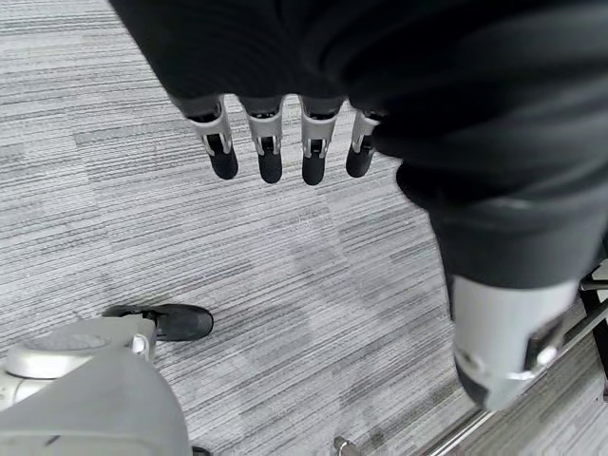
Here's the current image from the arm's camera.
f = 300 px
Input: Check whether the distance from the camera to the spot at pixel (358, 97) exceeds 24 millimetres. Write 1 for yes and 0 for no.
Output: 1
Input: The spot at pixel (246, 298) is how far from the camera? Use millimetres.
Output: The spot at pixel (246, 298) sits about 612 millimetres away.
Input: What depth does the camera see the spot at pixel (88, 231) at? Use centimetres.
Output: It's roughly 53.3 centimetres from the lens.
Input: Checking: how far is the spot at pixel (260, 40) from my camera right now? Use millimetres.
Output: The camera is 59 millimetres from the spot at pixel (260, 40).
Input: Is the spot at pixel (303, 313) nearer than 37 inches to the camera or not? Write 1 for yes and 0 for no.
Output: 1
